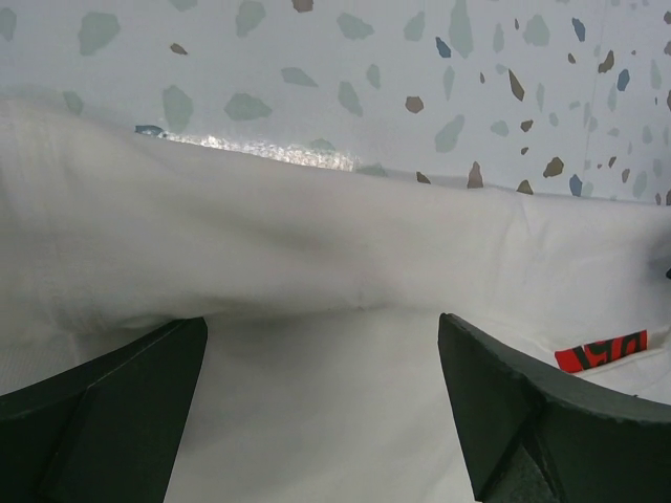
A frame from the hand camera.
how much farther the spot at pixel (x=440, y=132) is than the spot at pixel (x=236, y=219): 4.6 cm
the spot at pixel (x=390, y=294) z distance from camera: 19.3 cm
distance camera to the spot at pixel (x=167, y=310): 14.4 cm
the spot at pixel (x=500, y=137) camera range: 21.8 cm
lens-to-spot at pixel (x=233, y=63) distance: 14.7 cm
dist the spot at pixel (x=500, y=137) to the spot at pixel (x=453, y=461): 17.8 cm
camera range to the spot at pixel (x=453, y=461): 22.3 cm
